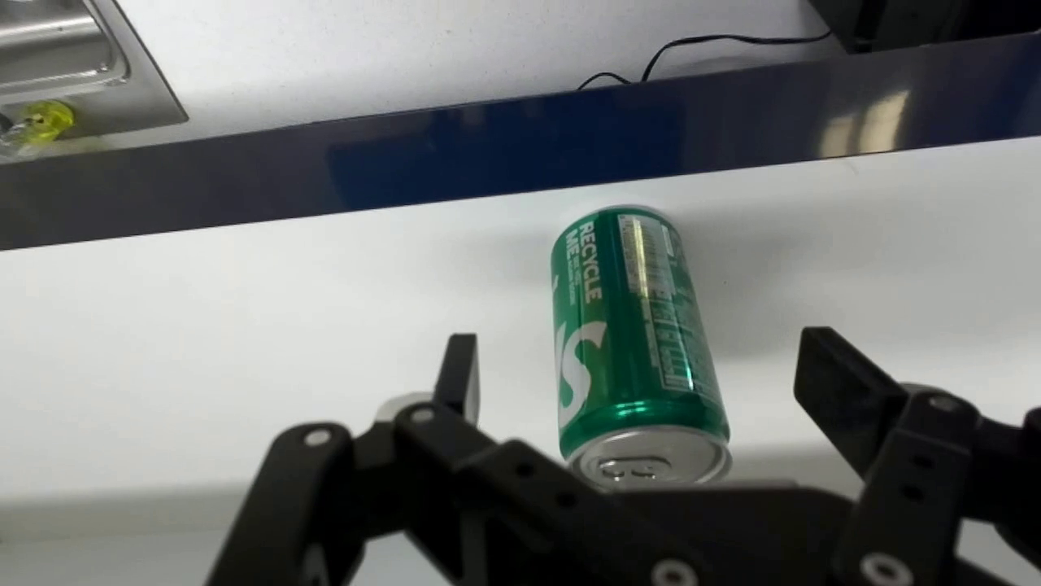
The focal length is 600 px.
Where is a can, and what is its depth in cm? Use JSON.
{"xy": [626, 325], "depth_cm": 20.5}
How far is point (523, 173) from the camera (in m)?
0.25
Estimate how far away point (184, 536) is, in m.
0.49
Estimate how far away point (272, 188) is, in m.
0.27
